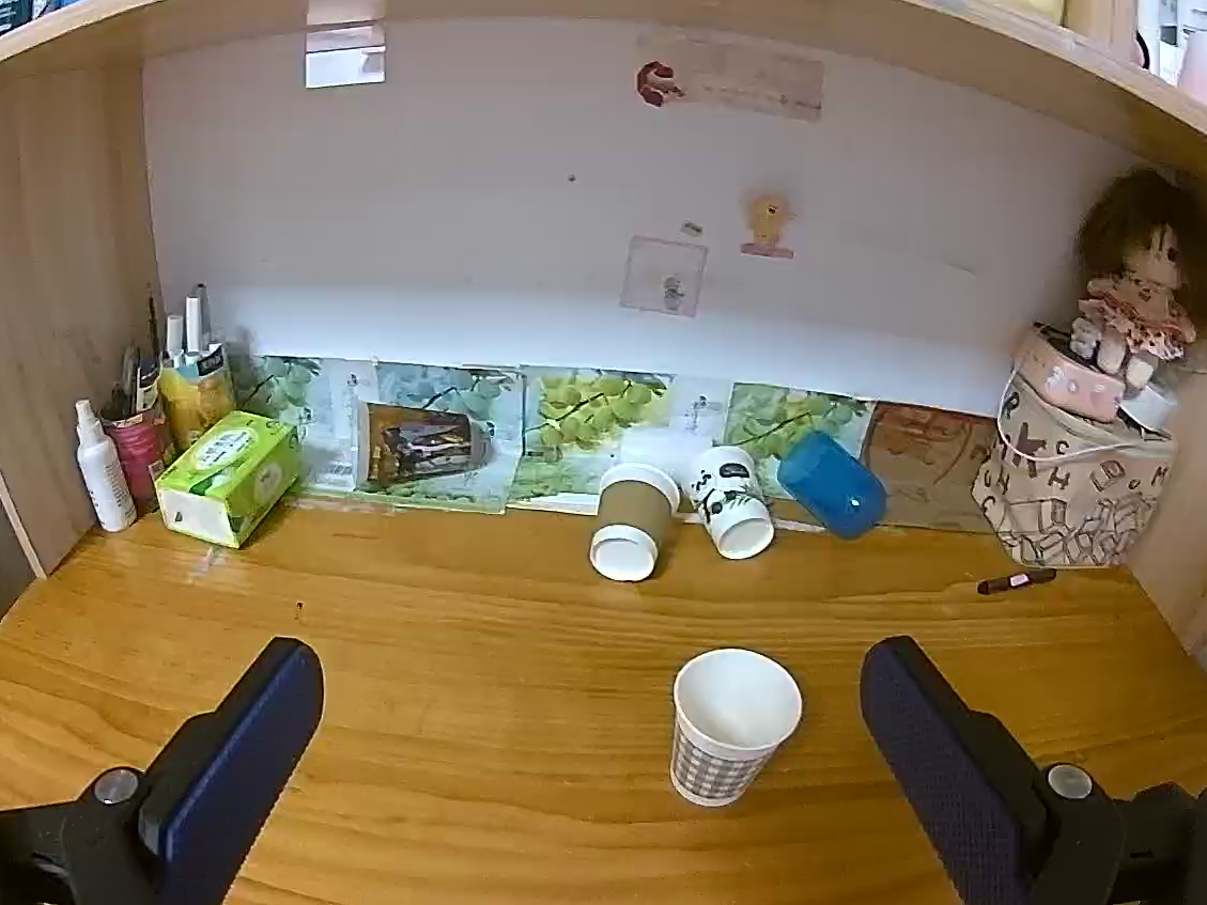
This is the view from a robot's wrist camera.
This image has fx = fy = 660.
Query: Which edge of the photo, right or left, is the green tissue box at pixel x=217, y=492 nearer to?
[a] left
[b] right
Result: [a] left
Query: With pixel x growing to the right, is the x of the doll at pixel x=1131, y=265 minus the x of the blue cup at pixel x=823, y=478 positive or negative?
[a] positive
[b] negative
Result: [a] positive
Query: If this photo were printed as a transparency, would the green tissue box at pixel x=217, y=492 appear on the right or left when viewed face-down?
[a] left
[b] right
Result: [b] right
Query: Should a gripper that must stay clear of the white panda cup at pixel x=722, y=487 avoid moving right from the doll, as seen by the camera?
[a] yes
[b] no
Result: [b] no
